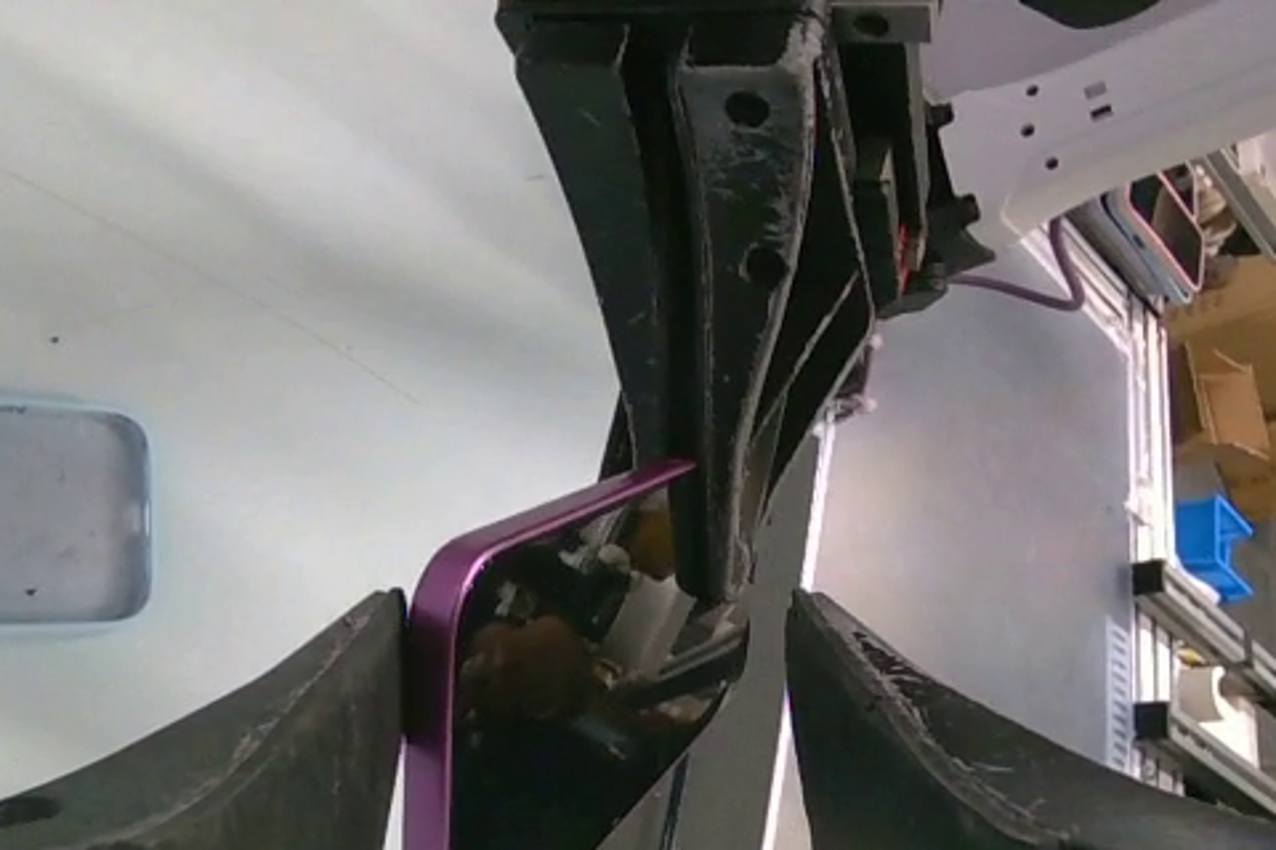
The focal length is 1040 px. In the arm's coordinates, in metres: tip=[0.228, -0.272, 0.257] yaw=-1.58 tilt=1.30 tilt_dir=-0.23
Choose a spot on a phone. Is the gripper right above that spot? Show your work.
Phone: pixel (567, 670)
Going straight down, the gripper lands at: (537, 619)
Error right in the image ≈ 0.014 m
Error up in the image ≈ -0.005 m
Image right, in the arm's axes = (cos(yaw), sin(yaw)) = (cos(-1.58), sin(-1.58)) = (-0.009, -1.000)
Image up, in the arm's axes = (-sin(yaw), cos(yaw)) = (1.000, -0.009)
Move = error right * image right + error up * image up = 0.014 * (-0.009, -1.000) + (-0.005) * (1.000, -0.009) = (-0.005, -0.014) m
Target = tip + move = (0.228, -0.272) + (-0.005, -0.014) = (0.223, -0.286) m
Distance to move = sqrt((-0.005)^2 + (-0.014)^2) = 0.015 m
Lined up (within 0.02 m)? 0.015 < 0.02, so yes
